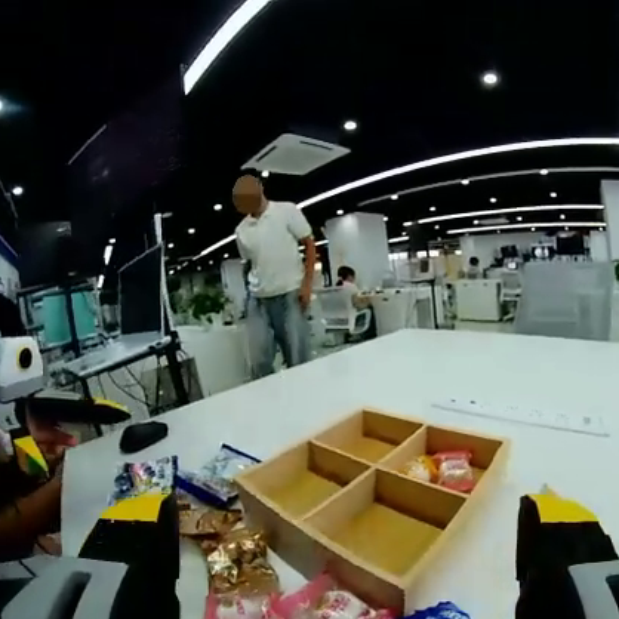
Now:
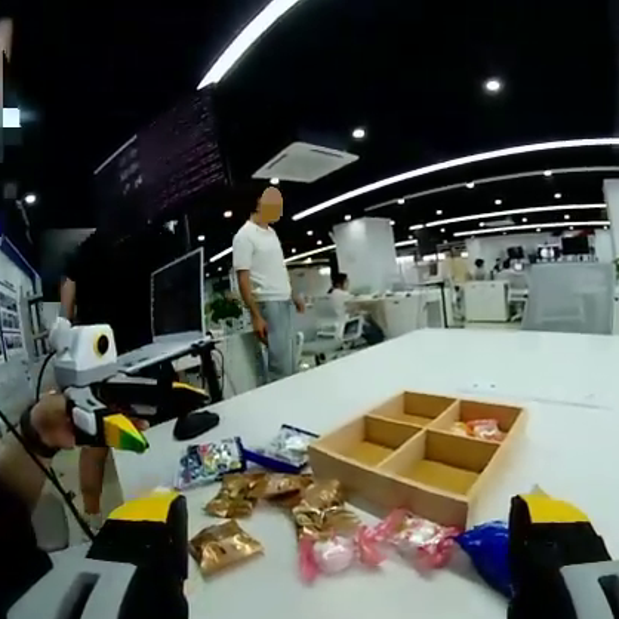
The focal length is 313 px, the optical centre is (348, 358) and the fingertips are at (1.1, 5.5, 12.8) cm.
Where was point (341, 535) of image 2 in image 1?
[250, 601]
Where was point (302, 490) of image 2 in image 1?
[224, 532]
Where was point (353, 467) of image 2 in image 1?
[276, 514]
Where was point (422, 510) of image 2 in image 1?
[353, 580]
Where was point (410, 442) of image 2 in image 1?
[354, 484]
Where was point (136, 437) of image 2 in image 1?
[41, 463]
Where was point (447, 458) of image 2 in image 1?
[403, 504]
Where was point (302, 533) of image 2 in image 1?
[213, 587]
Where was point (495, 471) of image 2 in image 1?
[462, 525]
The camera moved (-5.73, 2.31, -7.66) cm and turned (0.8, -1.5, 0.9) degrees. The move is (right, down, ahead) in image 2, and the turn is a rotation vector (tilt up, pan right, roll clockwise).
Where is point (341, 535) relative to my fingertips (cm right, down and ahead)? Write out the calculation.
In image 1: (250, 601)
Lens distortion: too large to triangulate
Depth ~ 24.6 cm
Right of the camera ~ -0.6 cm
Down from the camera ~ 15.8 cm
From the fingertips = (right, down, depth) - fingertips = (-0.6, 15.8, 24.6) - (1.1, 5.5, 12.8) = (-1.7, 10.3, 11.8) cm
Between the fingers? no
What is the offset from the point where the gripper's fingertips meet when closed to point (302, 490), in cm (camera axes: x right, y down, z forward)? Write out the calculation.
In image 1: (224, 532)
Lens distortion: too large to triangulate
Depth ~ 31.2 cm
Right of the camera ~ -4.9 cm
Down from the camera ~ 14.2 cm
From the fingertips = (right, down, depth) - fingertips = (-4.9, 14.2, 31.2) - (1.1, 5.5, 12.8) = (-6.0, 8.7, 18.4) cm
Between the fingers? no
